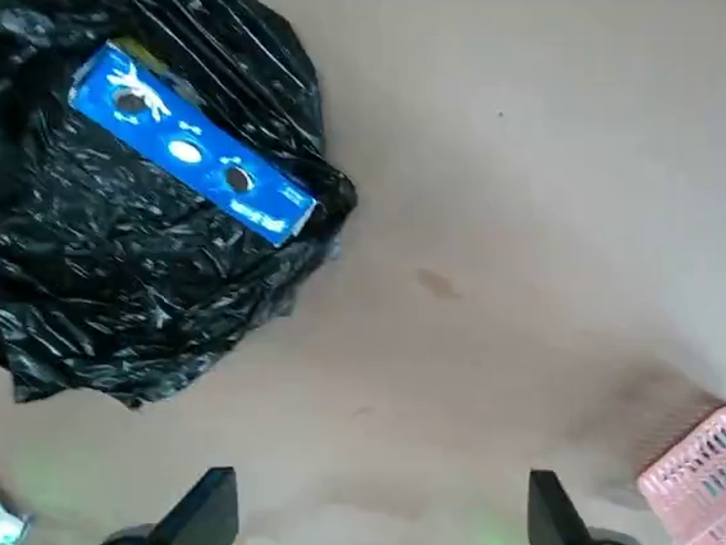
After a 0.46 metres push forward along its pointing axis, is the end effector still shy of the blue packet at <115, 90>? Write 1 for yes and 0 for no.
0
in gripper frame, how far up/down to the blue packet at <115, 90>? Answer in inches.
7.0 inches up
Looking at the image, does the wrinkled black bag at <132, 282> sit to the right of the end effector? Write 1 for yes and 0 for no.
0
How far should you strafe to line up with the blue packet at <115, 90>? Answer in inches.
7.7 inches to the left
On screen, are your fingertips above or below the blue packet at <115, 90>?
Below
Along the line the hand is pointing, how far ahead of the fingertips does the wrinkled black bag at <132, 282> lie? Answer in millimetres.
About 315 millimetres
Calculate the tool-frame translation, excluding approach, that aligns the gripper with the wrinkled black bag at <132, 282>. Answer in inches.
10.3 inches to the left, then 1.6 inches up
